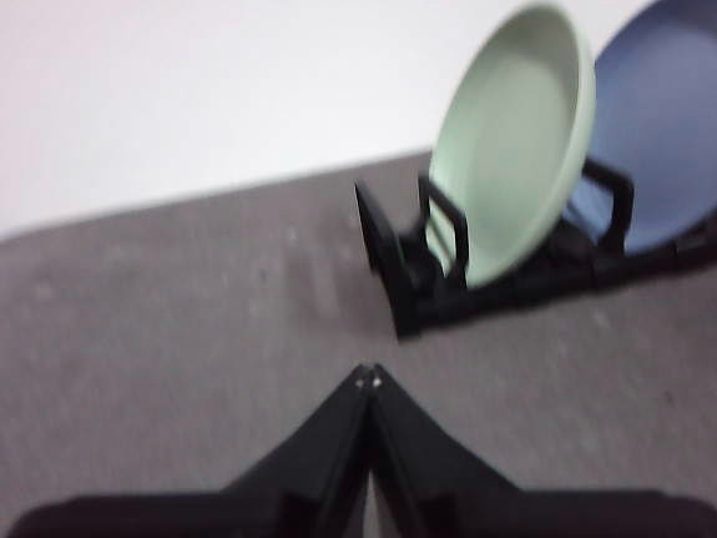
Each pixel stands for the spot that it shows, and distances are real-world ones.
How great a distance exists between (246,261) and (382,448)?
0.442m

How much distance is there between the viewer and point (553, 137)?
35.1 centimetres

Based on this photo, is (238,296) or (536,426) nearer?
(536,426)

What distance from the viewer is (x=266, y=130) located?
71.4cm

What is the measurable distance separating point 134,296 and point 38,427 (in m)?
0.160

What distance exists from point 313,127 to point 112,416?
464mm

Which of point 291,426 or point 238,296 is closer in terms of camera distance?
point 291,426

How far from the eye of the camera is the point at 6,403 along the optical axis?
387mm

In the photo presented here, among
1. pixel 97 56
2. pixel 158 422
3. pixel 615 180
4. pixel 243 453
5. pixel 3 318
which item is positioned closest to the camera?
pixel 243 453

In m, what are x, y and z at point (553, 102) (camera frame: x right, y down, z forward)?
(0.124, -0.106, 0.361)

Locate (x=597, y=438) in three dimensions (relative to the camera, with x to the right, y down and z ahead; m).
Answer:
(0.117, 0.083, 0.277)

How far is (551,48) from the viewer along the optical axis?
365 millimetres

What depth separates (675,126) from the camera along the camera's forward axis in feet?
1.310

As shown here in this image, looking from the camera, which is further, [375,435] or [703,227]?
[703,227]

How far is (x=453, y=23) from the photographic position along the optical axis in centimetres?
69.2

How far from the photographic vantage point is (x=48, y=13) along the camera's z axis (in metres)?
0.628

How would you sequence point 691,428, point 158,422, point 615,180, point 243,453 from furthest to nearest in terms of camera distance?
point 615,180, point 158,422, point 243,453, point 691,428

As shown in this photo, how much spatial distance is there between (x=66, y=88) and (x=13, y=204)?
0.163 m

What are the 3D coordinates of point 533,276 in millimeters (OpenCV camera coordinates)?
(119, 5, 384)

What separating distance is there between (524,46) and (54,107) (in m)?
0.543

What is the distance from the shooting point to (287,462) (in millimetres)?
87

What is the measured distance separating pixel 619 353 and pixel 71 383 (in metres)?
0.357

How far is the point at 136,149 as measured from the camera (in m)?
0.701
